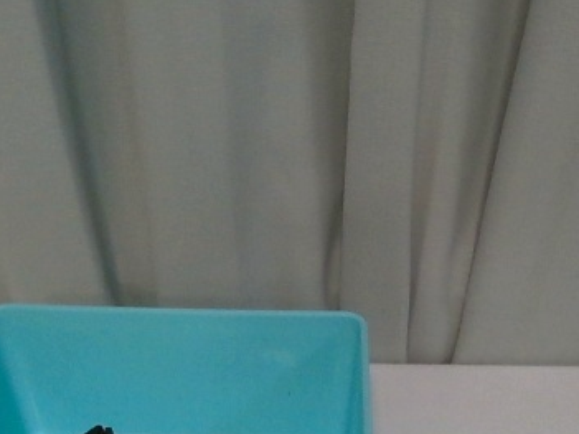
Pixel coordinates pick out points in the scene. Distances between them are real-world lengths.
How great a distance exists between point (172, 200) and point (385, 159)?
0.474ft

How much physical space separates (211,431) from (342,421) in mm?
91

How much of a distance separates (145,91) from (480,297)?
0.28 meters

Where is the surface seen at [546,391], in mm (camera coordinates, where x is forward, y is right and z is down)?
(499, 203, 137)

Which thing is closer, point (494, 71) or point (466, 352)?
point (494, 71)

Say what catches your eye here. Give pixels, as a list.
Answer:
- turquoise bin [352, 385]

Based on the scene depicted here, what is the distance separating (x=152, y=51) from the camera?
1.330ft

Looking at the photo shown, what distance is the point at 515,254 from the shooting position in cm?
46.2

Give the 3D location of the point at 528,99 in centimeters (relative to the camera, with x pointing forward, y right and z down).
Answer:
(40.5, 14.6, -7.1)

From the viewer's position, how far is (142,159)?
0.44 m

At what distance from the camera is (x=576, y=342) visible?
1.669 ft

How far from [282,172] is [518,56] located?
6.44 inches

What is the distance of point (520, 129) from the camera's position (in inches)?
16.30

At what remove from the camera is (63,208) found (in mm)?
455

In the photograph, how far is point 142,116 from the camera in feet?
1.39

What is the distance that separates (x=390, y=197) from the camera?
0.44m
